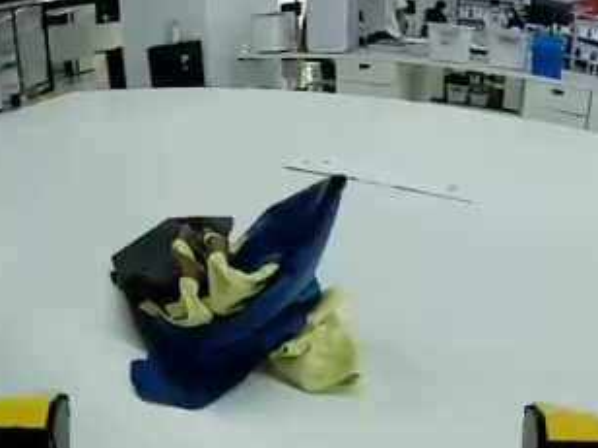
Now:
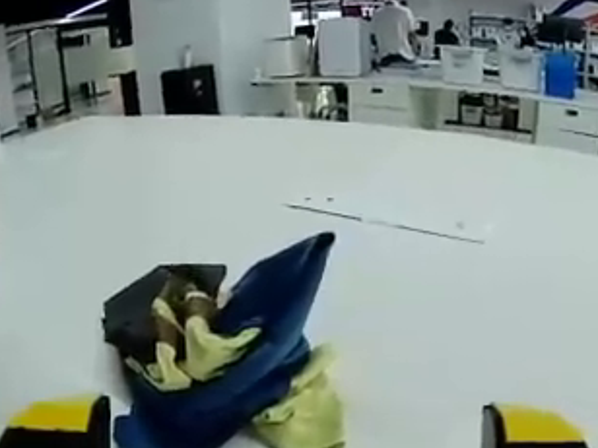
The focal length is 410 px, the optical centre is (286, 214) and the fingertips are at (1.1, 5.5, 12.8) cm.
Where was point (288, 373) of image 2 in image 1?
[303, 309]
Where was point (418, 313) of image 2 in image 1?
[418, 263]
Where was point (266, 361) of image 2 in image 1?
[281, 298]
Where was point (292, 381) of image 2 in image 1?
[308, 316]
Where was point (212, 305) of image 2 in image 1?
[227, 248]
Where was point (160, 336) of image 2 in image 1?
[183, 272]
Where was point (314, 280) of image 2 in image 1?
[328, 220]
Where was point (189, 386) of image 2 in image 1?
[210, 321]
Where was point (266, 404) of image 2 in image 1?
[284, 339]
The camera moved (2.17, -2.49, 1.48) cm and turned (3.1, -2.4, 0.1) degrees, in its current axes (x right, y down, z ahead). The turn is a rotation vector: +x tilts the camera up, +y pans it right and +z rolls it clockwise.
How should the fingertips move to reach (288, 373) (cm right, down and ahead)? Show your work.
Match in image 1: (303, 309)
Lens distortion: too large to triangulate
Estimated depth ≈ 26.0 cm
Right of the camera ≈ 0.1 cm
Down from the camera ≈ 10.7 cm
Offset = (right, down, depth) - fingertips = (0.1, 10.7, 26.0) - (1.1, 5.5, 12.8) = (-1.0, 5.2, 13.2) cm
If I closed now, would that point be between the fingertips? no
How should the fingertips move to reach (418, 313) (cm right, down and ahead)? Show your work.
Match in image 1: (418, 263)
Lens distortion: too large to triangulate
Estimated depth ≈ 36.3 cm
Right of the camera ≈ 12.4 cm
Down from the camera ≈ 9.3 cm
Offset = (right, down, depth) - fingertips = (12.4, 9.3, 36.3) - (1.1, 5.5, 12.8) = (11.3, 3.8, 23.5) cm
If I closed now, would that point be between the fingertips? no
